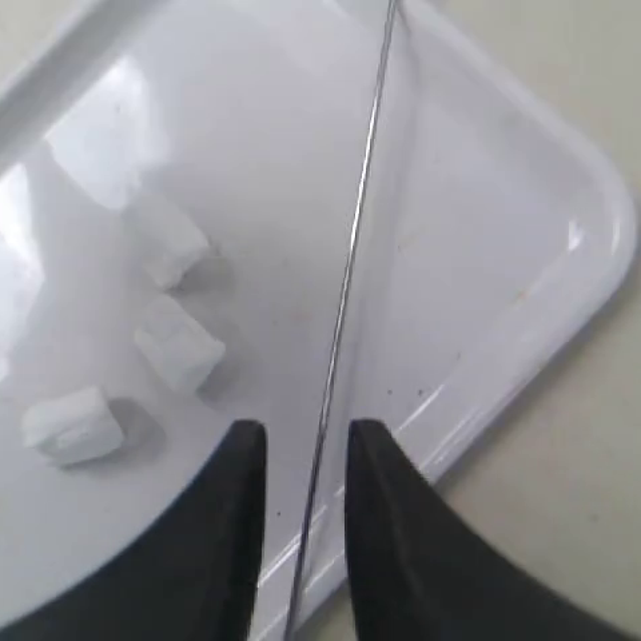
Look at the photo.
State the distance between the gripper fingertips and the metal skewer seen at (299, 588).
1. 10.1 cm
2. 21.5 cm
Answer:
1
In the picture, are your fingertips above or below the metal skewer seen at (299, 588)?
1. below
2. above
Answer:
2
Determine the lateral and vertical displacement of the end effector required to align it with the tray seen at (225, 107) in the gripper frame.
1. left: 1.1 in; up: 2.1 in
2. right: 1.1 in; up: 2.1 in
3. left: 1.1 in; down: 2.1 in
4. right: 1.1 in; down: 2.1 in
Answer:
1
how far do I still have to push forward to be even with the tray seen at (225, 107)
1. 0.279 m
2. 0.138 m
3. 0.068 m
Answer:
2
